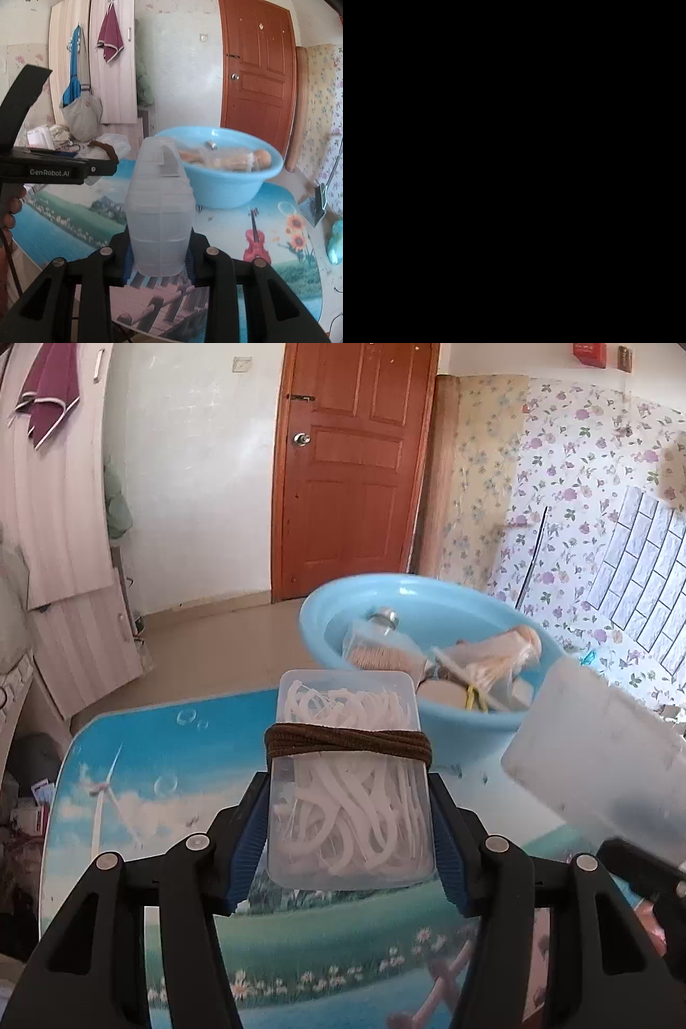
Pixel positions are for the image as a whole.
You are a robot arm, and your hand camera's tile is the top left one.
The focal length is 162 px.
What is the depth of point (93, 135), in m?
0.978
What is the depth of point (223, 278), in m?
0.056
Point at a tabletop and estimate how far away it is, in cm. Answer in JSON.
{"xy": [280, 238], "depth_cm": 19.1}
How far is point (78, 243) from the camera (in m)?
0.201
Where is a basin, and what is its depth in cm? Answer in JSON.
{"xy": [227, 185], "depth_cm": 20.2}
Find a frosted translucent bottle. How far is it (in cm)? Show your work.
Pixel: (160, 208)
Endpoints: (125, 213), (194, 201)
Size in pixels = sqrt((194 - 125)^2 + (213 - 201)^2) = 70 px
Actual size: about 3.2 cm
Depth = focal length * actual size / size in pixels = 162 * 3.2 / 70 = 7.4 cm
